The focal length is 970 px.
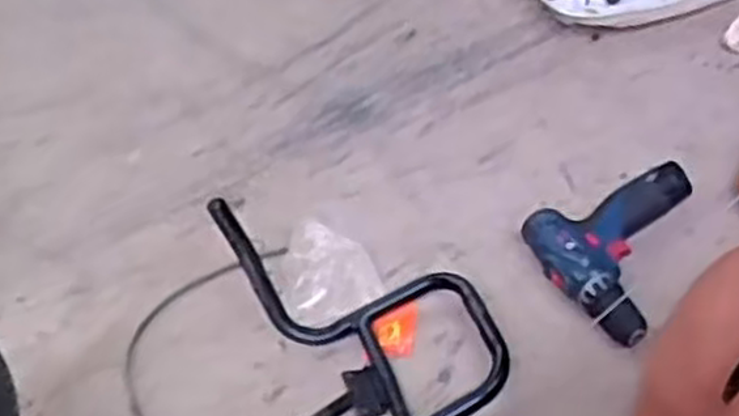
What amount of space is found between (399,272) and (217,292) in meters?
0.192

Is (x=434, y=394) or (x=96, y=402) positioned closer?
(x=434, y=394)

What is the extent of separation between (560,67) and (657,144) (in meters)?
0.180

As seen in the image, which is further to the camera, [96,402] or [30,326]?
[30,326]

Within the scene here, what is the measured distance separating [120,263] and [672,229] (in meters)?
0.631

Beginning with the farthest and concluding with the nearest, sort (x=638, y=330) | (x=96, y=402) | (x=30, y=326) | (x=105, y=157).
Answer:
(x=105, y=157) → (x=30, y=326) → (x=96, y=402) → (x=638, y=330)

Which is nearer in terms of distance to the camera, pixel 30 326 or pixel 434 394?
pixel 434 394

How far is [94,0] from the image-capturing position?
65.34 inches

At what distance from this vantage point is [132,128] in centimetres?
132.8

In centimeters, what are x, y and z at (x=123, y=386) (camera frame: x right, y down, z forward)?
(-24.0, 18.2, 105.5)

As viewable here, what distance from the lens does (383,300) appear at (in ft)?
3.337

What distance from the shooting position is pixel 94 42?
1.651m

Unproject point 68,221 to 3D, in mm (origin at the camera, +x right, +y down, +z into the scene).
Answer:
(-346, 17, 1261)

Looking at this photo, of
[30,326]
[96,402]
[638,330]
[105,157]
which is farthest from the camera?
[105,157]

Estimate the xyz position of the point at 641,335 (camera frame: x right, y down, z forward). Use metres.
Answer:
(0.265, 0.125, 0.916)

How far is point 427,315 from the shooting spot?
40.37 inches

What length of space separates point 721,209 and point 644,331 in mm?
188

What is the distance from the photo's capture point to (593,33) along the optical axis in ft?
4.322

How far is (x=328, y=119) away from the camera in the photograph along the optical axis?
1309 millimetres

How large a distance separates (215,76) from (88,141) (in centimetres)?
18.5

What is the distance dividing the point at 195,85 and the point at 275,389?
549mm

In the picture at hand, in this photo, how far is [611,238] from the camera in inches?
38.93

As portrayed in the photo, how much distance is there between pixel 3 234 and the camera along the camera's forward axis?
1282mm
